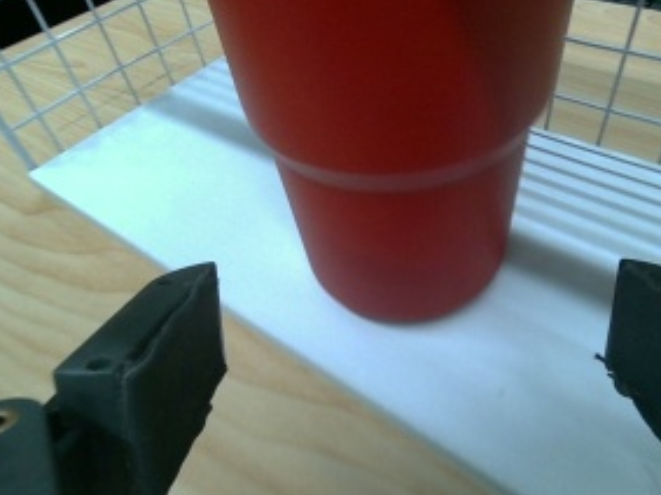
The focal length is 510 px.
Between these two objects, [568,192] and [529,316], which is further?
[568,192]

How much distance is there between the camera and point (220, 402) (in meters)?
0.18

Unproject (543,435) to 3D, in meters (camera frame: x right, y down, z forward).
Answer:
(0.062, 0.055, 0.143)

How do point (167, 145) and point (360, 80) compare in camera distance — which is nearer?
point (360, 80)

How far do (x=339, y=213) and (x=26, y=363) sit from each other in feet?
0.50

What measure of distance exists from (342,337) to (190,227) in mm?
93

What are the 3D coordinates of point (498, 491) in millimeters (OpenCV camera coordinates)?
(48, 70, 141)

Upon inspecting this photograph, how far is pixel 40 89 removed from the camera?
0.37 m

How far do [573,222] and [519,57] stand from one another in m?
0.11

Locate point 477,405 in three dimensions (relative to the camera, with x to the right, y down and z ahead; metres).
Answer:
(0.045, 0.049, 0.153)

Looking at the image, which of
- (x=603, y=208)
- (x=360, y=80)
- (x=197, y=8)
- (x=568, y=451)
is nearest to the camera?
(x=360, y=80)

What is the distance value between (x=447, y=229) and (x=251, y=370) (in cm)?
9.6

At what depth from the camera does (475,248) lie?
150 millimetres

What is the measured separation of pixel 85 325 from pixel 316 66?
0.551 feet

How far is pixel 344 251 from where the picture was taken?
0.499ft

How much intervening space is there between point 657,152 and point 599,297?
0.11 m

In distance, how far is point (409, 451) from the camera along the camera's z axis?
0.16 meters

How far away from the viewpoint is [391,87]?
0.331ft

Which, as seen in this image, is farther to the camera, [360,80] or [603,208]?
[603,208]

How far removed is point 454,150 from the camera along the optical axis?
11.4 cm

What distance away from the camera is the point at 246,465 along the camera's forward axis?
0.17 meters

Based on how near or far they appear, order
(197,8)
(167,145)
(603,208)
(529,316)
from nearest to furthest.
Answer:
(529,316), (603,208), (167,145), (197,8)

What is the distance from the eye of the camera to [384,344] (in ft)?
0.57
